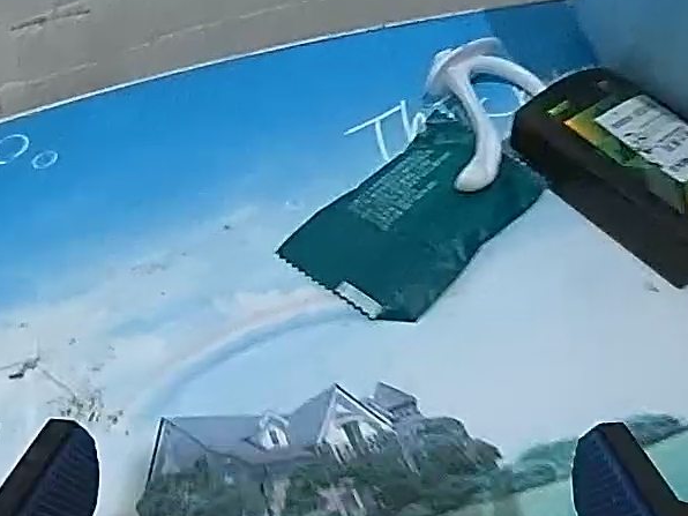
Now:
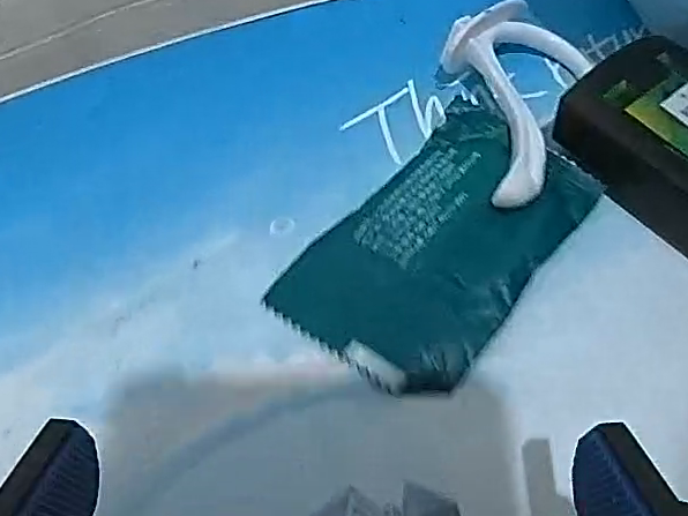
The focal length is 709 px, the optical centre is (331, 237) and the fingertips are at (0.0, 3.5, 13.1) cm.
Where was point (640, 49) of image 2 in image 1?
[583, 77]
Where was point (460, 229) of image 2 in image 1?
[430, 206]
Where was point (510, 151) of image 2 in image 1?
[473, 152]
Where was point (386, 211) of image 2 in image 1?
[374, 191]
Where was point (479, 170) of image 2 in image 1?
[449, 164]
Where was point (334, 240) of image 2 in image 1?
[333, 211]
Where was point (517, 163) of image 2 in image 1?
[476, 159]
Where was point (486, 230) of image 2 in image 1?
[450, 207]
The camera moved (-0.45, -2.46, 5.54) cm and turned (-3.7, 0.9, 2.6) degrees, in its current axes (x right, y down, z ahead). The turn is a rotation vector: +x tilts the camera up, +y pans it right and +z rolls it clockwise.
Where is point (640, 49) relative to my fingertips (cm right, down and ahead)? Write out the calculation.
Same point in image 1: (583, 77)
Lens distortion: too large to triangulate
Depth by eye ≈ 19.5 cm
Right of the camera ≈ 9.4 cm
Down from the camera ≈ -5.7 cm
From the fingertips = (right, down, depth) − fingertips = (9.4, -5.7, 19.5) − (0.0, 3.5, 13.1) = (9.4, -9.2, 6.4) cm
Is that point where the fingertips would close? no
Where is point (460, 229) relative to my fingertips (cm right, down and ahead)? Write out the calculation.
Same point in image 1: (430, 206)
Lens distortion: small
With the camera's turn undone = (430, 206) rotated by (3.7, -0.9, -2.6) degrees = (417, 156)
Disparity in y = 156 − 229 = -73 px
Pixels from centre = 156 − 237 = -81 px
Depth = (focal length × move down − pixels from centre × move ahead) / disparity = (709 × (-2.46) − (-81) × 5.54) / (-73) = (-1744.14 − (-448.74)) / (-73) = -1295.4 / (-73) = 17.7 cm
Right of the camera = (x − centre x) × depth / focal length = (460 − 331) × 17.7 / 709 = 3.2 cm
Down from the camera = (y − centre y) × depth / focal length = (229 − 237) × 17.7 / 709 = -0.2 cm
From the fingertips = (right, down, depth) − fingertips = (3.2, -0.2, 17.7) − (0.0, 3.5, 13.1) = (3.2, -3.7, 4.6) cm
Is that point where the fingertips would close? no
